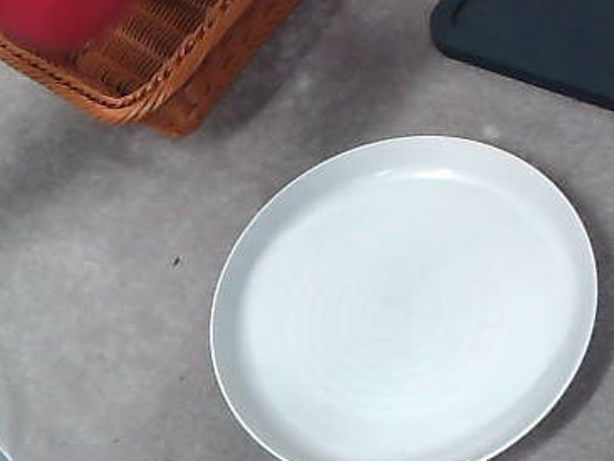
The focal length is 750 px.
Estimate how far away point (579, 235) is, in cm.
33.7
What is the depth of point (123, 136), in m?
0.521
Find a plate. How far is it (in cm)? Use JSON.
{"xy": [406, 312], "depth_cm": 37.2}
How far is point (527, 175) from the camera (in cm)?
36.2
